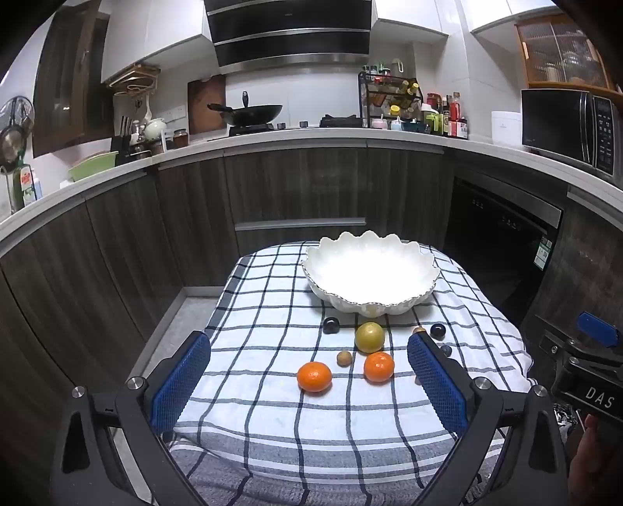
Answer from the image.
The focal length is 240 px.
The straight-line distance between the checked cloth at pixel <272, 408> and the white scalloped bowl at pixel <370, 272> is 0.375 metres.
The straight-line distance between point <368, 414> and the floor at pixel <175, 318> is 1.156 metres.
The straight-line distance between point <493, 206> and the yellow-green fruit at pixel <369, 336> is 0.682 metres.
